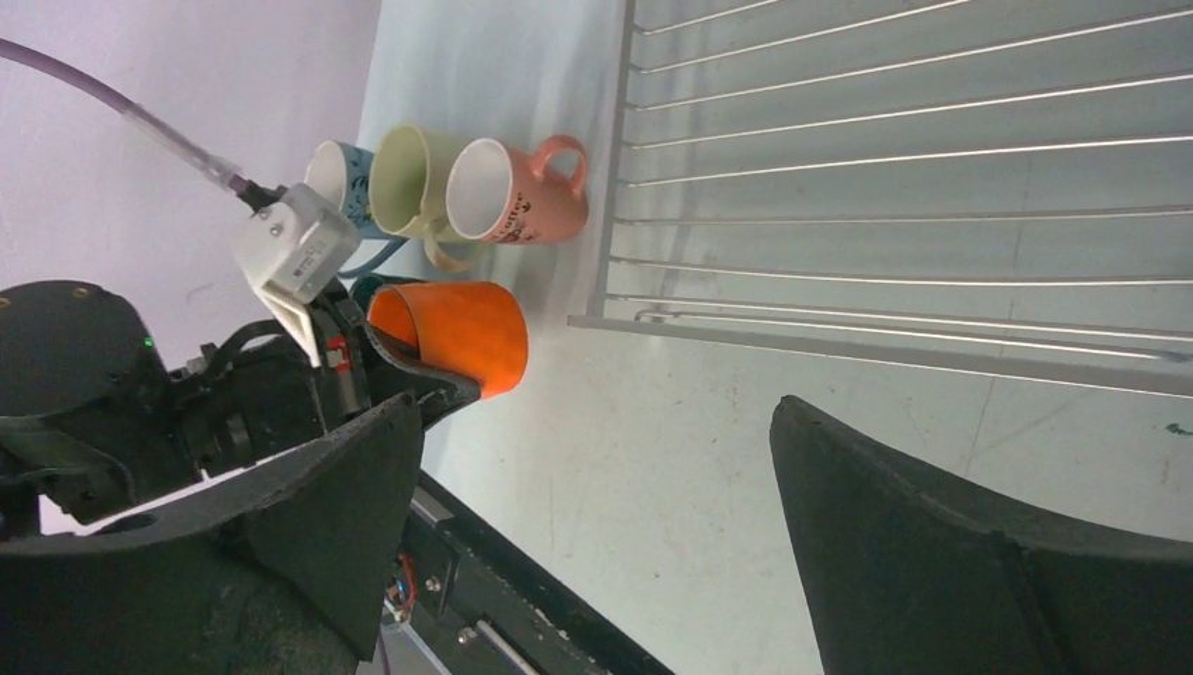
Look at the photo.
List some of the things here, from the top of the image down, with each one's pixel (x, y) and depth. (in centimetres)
light green mug: [411, 168], 50.7 cm
metal wire rack: [993, 187], 29.0 cm
pink mug: [498, 193], 41.8 cm

